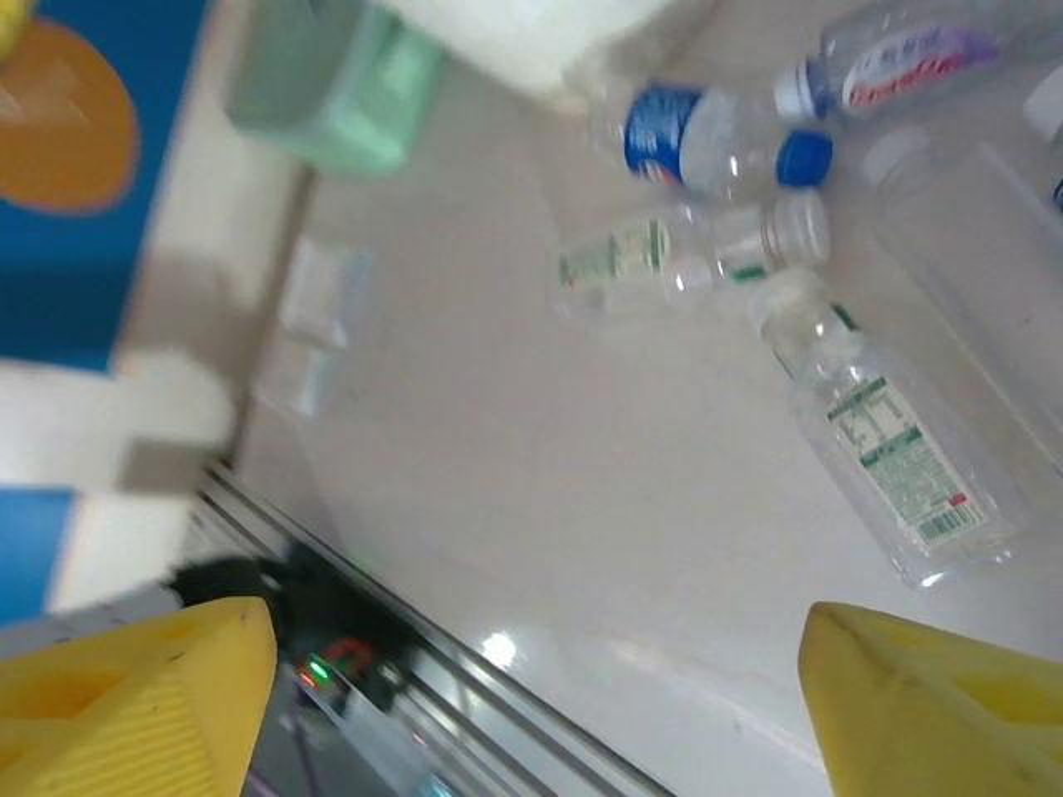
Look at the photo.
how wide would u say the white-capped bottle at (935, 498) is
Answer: 55 millimetres
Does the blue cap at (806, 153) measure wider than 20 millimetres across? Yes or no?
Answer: Yes
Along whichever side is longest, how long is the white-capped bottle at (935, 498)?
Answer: 158 millimetres
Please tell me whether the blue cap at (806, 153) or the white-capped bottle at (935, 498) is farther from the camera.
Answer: The blue cap
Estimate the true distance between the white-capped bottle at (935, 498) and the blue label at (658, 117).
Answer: 252 millimetres
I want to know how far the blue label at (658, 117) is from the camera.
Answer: 379 millimetres
